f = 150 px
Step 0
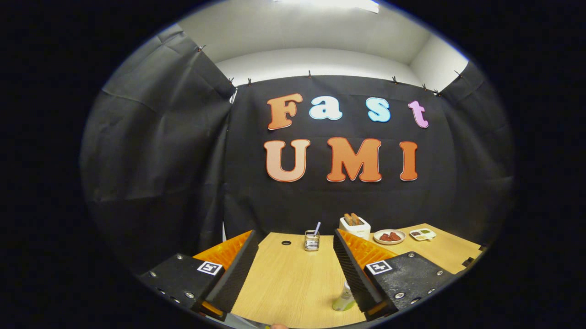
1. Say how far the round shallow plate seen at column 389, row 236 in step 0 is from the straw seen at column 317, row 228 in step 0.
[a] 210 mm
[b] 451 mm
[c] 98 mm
b
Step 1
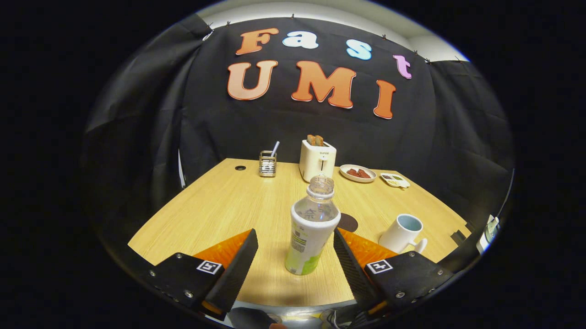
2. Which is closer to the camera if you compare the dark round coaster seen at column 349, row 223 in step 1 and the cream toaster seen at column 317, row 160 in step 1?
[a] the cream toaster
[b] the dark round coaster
b
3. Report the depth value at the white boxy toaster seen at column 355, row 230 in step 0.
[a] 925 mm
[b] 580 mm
b
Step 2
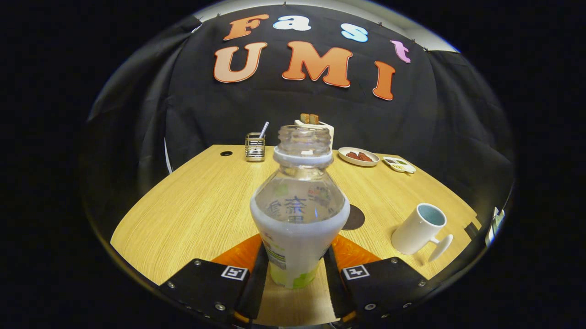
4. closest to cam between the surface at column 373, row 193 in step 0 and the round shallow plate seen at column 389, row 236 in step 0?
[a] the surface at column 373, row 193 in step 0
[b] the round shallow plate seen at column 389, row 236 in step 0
b
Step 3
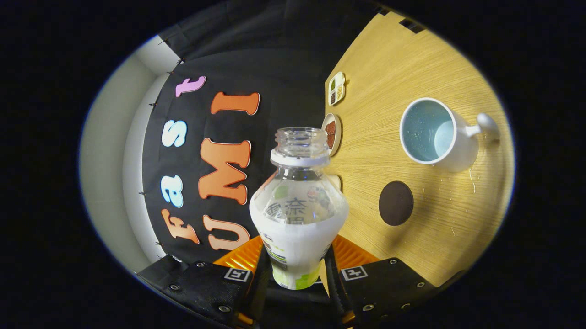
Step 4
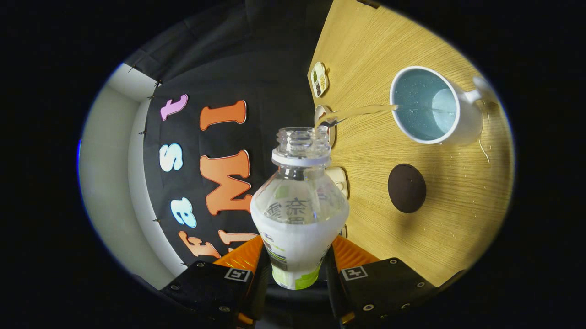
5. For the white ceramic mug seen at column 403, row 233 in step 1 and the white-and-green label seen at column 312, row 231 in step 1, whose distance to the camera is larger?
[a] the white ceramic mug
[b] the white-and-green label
a
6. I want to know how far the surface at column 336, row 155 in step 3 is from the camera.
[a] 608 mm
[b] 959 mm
a
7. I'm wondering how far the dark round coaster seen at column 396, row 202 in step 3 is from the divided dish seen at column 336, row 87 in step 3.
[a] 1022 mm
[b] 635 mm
b
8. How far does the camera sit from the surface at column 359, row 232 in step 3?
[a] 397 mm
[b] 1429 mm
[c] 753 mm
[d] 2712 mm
a
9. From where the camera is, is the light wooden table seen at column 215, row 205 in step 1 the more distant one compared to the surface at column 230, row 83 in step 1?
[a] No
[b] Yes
a
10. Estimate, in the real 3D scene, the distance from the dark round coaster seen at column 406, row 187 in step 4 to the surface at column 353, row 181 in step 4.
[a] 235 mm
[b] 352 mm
a
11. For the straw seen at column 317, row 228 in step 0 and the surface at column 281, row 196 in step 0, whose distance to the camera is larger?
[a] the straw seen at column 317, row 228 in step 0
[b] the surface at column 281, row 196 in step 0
b
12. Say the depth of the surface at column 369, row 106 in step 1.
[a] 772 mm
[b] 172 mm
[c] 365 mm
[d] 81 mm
a
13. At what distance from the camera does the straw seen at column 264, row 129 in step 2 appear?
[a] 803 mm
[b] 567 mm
b
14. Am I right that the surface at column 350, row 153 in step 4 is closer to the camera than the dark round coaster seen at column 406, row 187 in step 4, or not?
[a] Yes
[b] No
b
